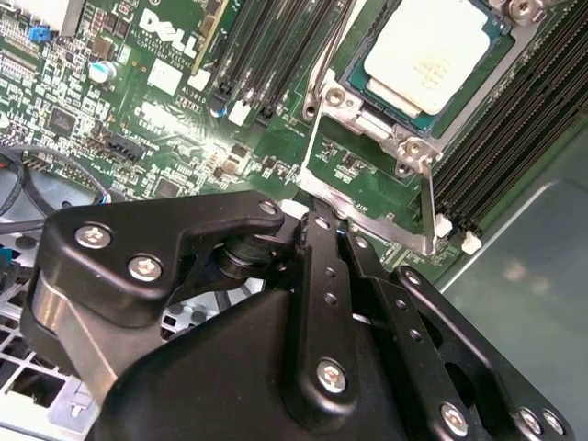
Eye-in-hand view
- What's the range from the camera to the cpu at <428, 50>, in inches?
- 6.1 inches
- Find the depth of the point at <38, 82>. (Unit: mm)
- 169 millimetres
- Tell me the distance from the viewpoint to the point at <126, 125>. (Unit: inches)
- 7.0 inches
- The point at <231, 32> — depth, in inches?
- 6.1 inches
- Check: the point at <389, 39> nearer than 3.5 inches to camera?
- no
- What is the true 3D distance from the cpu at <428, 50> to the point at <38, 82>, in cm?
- 17.9 centimetres
